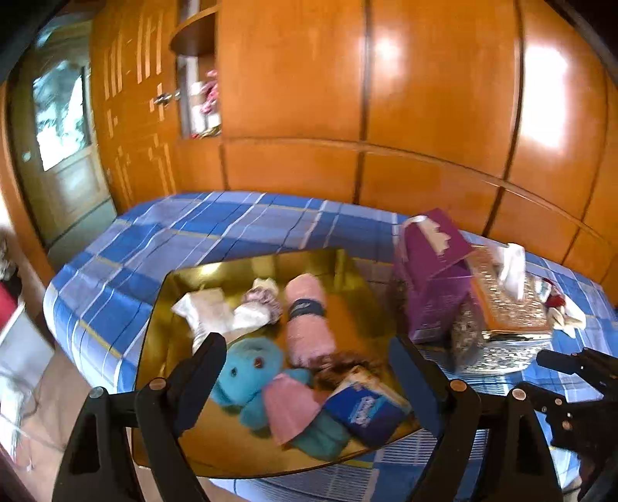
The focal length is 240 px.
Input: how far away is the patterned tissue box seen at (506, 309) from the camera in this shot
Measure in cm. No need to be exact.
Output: 19 centimeters.
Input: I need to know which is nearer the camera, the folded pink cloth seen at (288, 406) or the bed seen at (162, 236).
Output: The folded pink cloth.
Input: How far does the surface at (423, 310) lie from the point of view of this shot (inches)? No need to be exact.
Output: 9 inches.
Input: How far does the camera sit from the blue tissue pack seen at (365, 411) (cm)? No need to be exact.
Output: 18 centimeters.
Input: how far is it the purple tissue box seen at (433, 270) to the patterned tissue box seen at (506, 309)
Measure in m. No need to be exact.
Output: 0.11 meters.
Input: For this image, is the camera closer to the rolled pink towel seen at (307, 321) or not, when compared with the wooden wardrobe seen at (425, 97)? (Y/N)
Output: Y.
